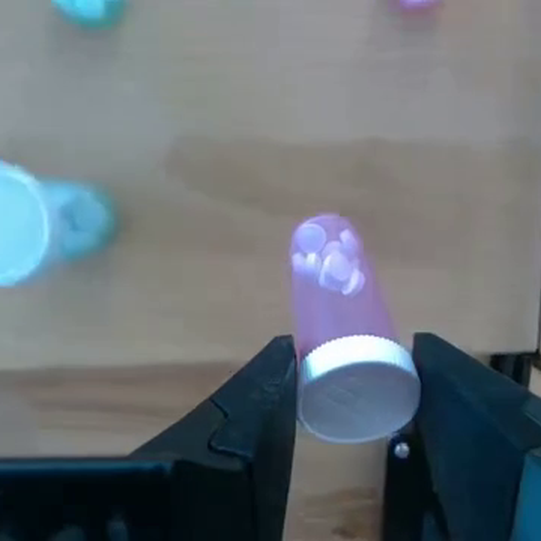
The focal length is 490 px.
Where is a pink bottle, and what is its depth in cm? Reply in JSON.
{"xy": [358, 383], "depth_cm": 9.3}
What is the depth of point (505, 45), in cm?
17.7
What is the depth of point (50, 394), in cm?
32.0
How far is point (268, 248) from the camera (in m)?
0.176
